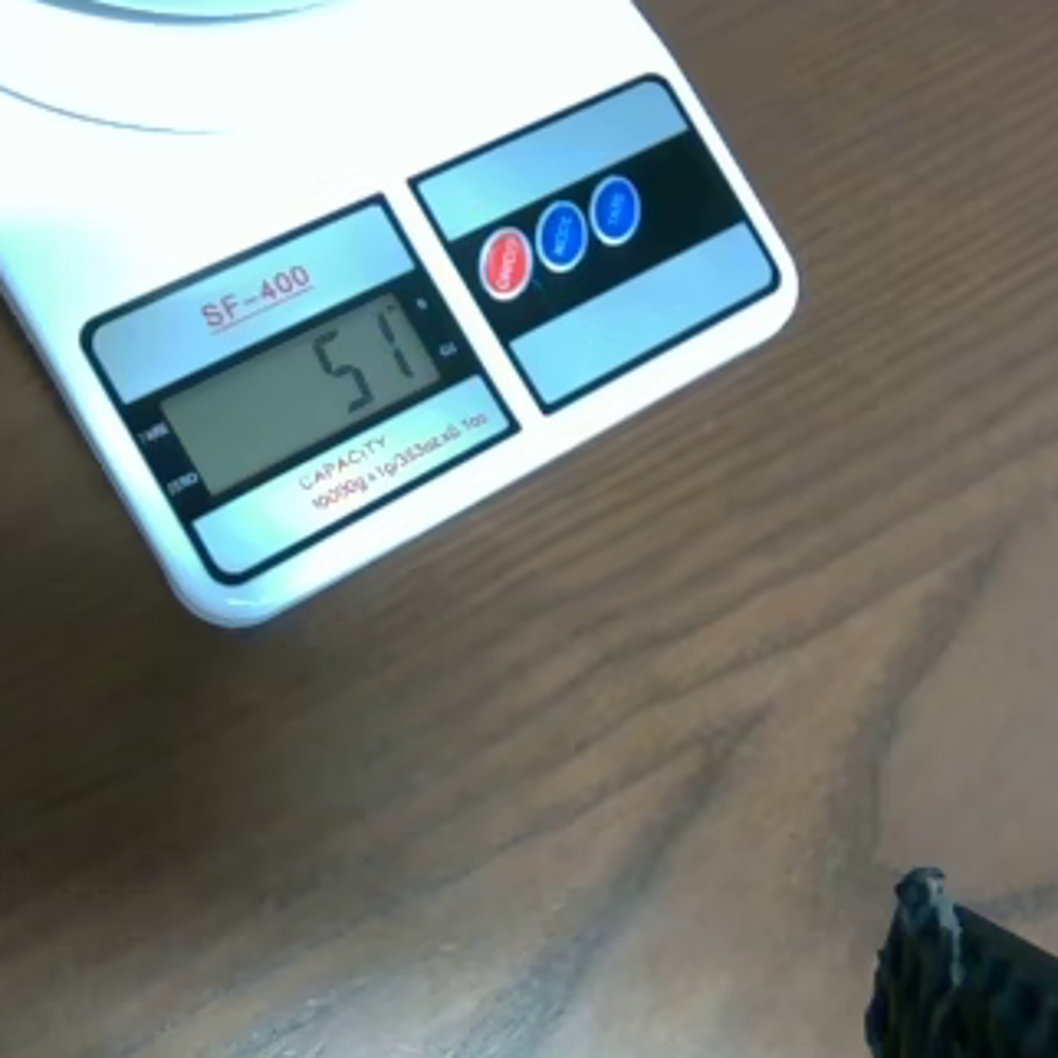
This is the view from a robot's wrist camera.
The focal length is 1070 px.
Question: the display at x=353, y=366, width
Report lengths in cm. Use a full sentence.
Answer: Side to side, the width of the display at x=353, y=366 is about 2 centimeters.

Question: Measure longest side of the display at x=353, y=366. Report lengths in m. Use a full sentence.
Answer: At its longest, the display at x=353, y=366 measures roughly 0.05 meters.

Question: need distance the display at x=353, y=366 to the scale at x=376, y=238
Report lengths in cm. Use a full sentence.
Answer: Measured in 3D, the distance from the display at x=353, y=366 to the scale at x=376, y=238 is 3 centimeters.

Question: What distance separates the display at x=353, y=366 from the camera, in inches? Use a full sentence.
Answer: The camera sees the display at x=353, y=366 at a depth of 8 inches.

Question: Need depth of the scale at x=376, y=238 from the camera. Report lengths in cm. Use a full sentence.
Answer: The scale at x=376, y=238 sits 21 centimeters from the camera.

